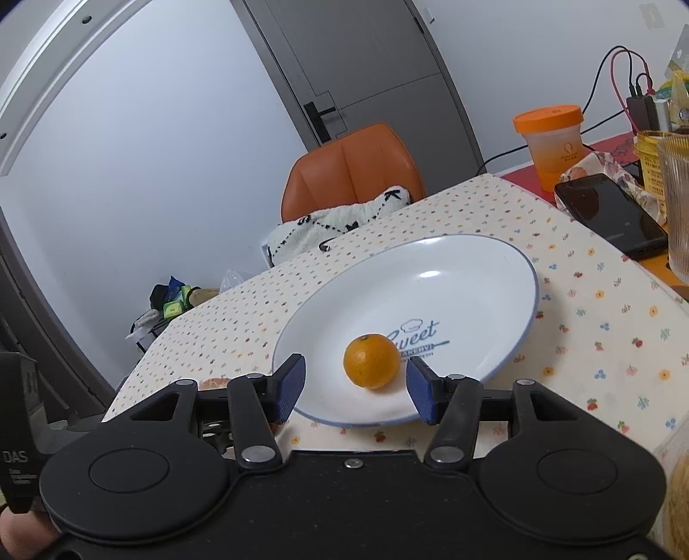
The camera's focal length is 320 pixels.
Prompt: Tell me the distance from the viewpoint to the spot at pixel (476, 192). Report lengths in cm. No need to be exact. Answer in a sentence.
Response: The z-distance from the camera to the spot at pixel (476, 192) is 47cm.

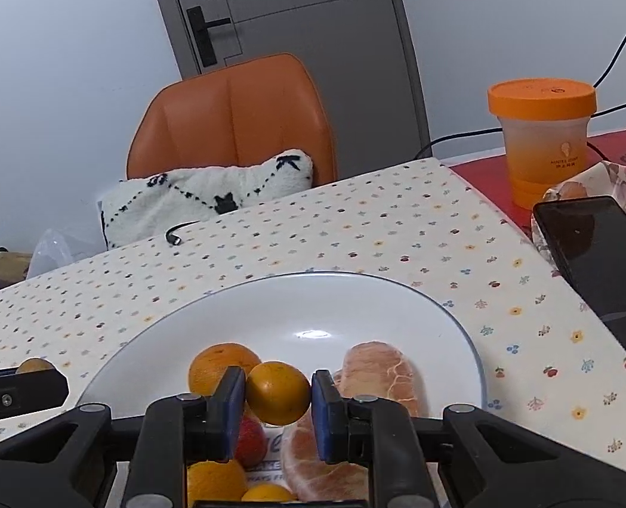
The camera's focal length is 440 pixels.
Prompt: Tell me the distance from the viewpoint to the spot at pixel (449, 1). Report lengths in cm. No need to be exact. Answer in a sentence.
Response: The z-distance from the camera to the spot at pixel (449, 1) is 120cm.

